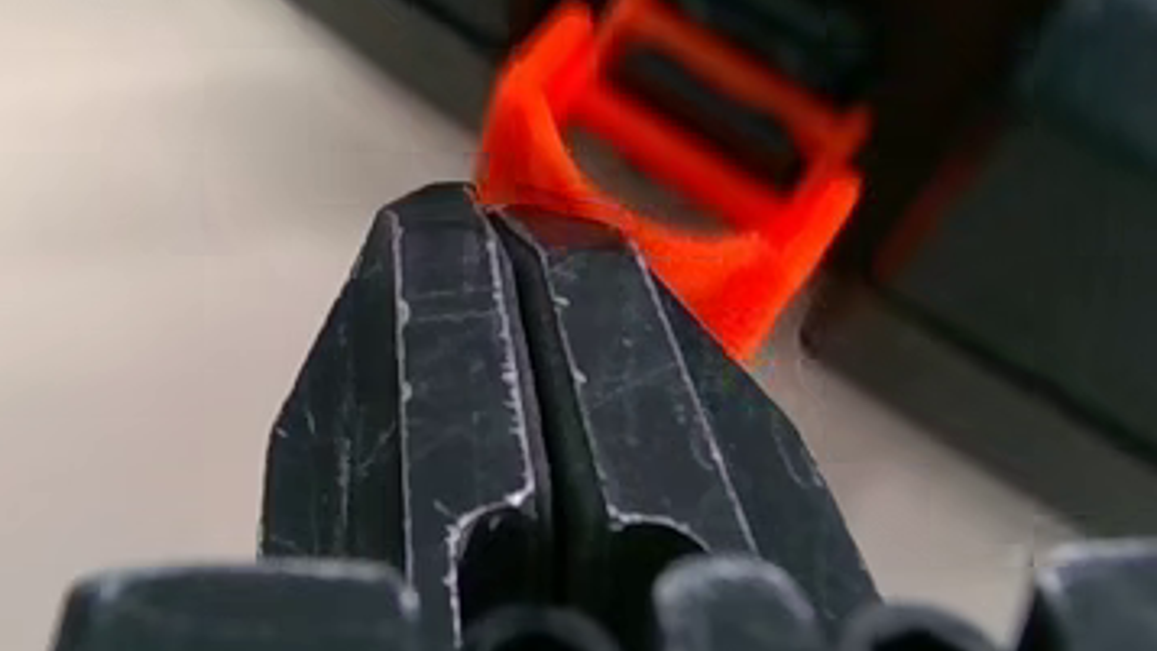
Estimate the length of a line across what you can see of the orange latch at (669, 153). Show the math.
Physical size ≈ 2.9 cm
Edges: (511, 55), (828, 252)
Size in pixels = √((828 - 511)² + (252 - 55)²) = 373 px
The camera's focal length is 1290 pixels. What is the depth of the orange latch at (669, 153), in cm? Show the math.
Distance from the camera = focal length · physical size / size in pixels = 1290 · 2.9 / 373 = 10.0 cm
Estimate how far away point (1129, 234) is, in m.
0.085
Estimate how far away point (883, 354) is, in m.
0.114
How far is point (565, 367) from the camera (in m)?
0.069
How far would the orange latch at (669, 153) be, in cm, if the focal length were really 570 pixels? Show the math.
Distance from the camera = focal length · physical size / size in pixels = 570 · 2.9 / 373 = 4.4 cm
